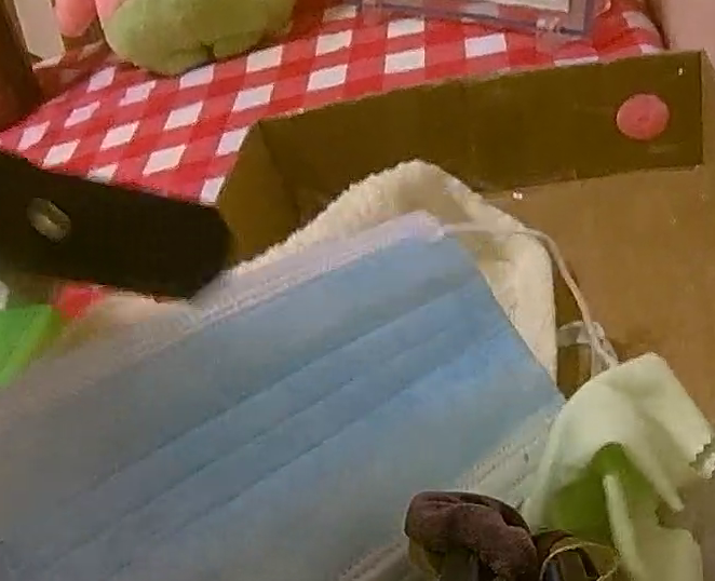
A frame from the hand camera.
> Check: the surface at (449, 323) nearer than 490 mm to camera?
yes
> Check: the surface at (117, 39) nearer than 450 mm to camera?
no
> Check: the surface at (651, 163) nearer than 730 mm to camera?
yes
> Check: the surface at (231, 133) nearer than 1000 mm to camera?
yes
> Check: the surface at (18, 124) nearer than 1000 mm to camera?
yes
